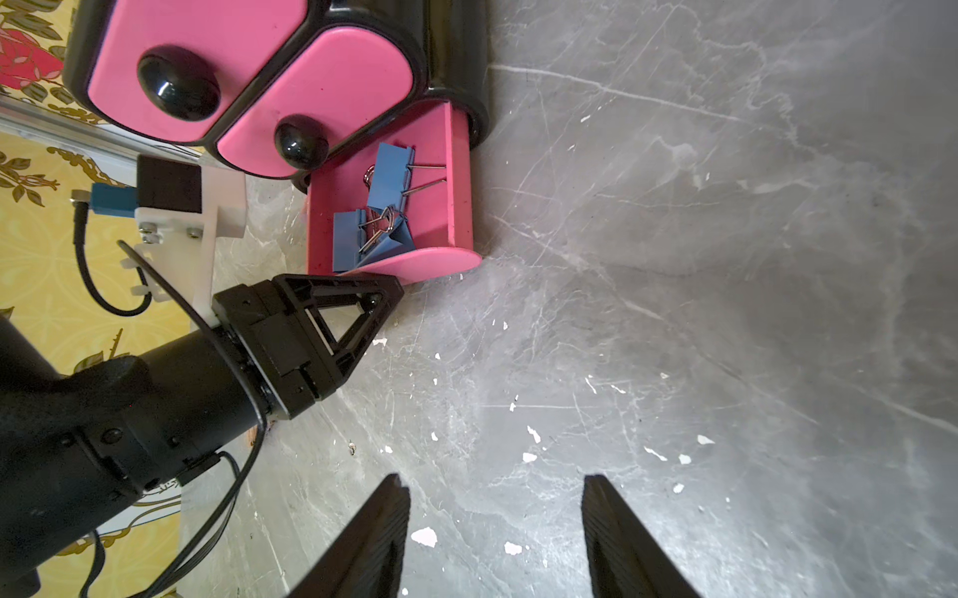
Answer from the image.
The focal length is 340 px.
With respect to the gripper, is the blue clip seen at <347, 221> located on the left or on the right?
Left
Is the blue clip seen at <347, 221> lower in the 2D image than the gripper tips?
No
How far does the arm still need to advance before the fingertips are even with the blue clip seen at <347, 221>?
230 millimetres
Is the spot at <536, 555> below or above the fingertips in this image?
Below
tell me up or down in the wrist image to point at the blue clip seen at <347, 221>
Up
